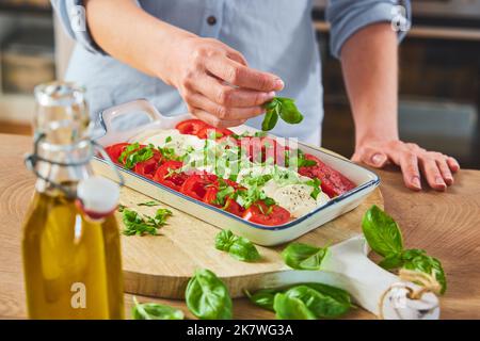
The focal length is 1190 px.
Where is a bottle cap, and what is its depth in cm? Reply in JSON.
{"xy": [97, 196], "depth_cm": 93.4}
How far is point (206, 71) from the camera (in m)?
1.313
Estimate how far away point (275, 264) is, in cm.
118.0
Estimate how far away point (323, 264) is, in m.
1.145
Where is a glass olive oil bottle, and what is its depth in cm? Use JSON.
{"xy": [69, 216], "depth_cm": 98.7}
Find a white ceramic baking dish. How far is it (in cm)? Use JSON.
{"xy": [213, 212], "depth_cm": 124.1}
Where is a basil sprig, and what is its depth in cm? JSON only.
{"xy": [304, 302], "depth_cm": 109.7}
